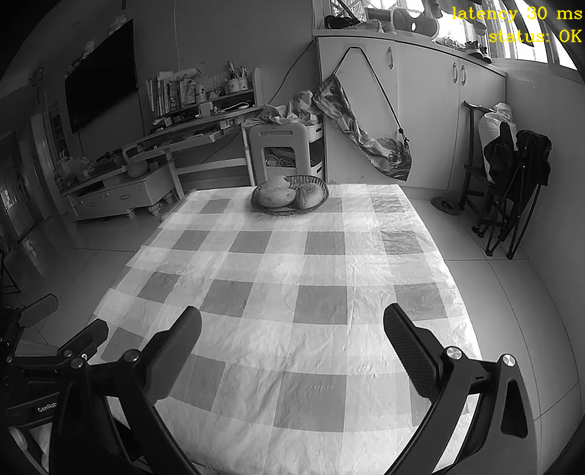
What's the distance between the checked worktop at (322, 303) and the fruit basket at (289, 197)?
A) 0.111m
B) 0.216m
B

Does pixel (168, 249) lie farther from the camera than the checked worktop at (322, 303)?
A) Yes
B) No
A

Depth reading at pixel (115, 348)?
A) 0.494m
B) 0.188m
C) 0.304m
B

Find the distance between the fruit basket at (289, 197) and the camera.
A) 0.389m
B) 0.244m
A

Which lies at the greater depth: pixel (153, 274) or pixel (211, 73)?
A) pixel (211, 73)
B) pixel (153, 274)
A

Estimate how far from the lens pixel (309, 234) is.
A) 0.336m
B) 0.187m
A

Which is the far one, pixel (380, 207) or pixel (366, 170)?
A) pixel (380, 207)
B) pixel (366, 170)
B

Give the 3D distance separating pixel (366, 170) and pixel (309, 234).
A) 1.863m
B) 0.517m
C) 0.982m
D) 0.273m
C

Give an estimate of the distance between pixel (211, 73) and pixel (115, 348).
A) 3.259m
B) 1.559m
B

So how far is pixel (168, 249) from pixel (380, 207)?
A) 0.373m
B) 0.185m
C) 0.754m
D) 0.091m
A

